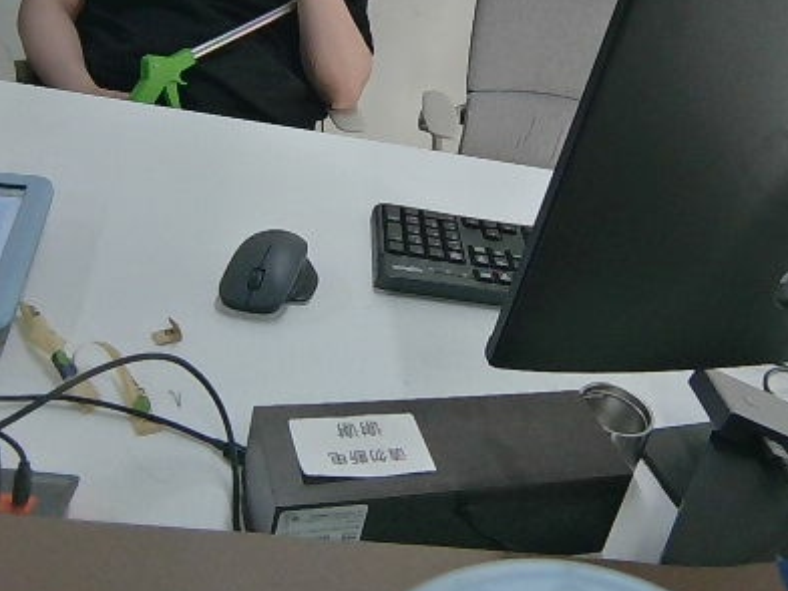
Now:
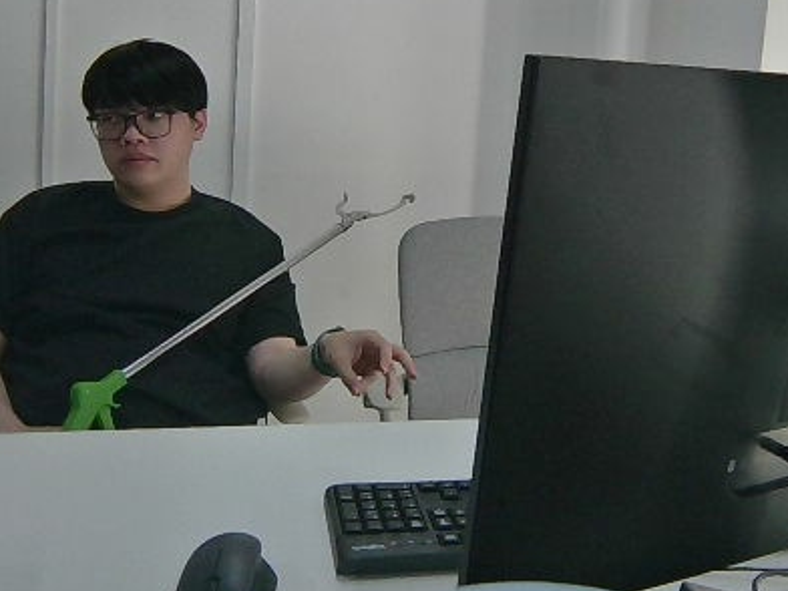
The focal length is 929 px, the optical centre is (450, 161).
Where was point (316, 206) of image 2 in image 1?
out of view
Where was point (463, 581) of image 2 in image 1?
[499, 331]
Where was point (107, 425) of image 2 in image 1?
[173, 101]
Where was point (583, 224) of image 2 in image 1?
[705, 11]
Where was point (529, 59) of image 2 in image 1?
out of view
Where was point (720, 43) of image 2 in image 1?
out of view
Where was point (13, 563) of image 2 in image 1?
[76, 218]
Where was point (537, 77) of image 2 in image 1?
out of view
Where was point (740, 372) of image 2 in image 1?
out of view
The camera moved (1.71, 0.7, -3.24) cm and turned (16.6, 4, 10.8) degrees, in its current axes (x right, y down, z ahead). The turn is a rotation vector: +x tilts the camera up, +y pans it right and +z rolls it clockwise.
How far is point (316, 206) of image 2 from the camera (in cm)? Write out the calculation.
In image 1: out of view, so can't triangulate
Depth ≈ 230.6 cm
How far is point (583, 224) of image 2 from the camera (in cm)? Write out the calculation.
In image 1: (705, 11)
Lens distortion: small
With the camera's turn undone = (705, 11) rotated by (-16.6, -4, -10.8) degrees = (628, 243)
Disparity in x = 628 - 583 = 45 px
Pixels from centre = 628 - 450 = 178 px
Depth = (focal length * move right - pixels from centre * move ahead) / disparity = (929 * 1.71 - 178 * (-3.24)) / 45 = (1588.59 - (-576.72)) / 45 = 2165.31 / 45 = 48.1 cm
